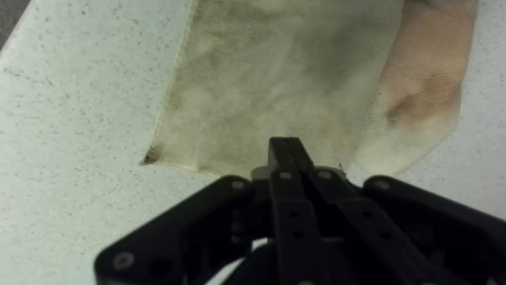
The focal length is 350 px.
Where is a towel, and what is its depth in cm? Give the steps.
Location: (260, 78)
Endpoints: (178, 60), (468, 61)
Span in pixels = √((468 − 178)² + (61 − 60)²) = 290 px
Physical span ≈ 19.7 cm
Depth = focal length × physical span ÷ span in pixels = 350 × 19.7 ÷ 290 = 23.8 cm
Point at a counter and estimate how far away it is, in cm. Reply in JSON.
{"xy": [72, 101], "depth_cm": 22.1}
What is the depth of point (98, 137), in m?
0.239
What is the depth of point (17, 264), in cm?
30.2
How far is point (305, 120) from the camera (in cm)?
25.0
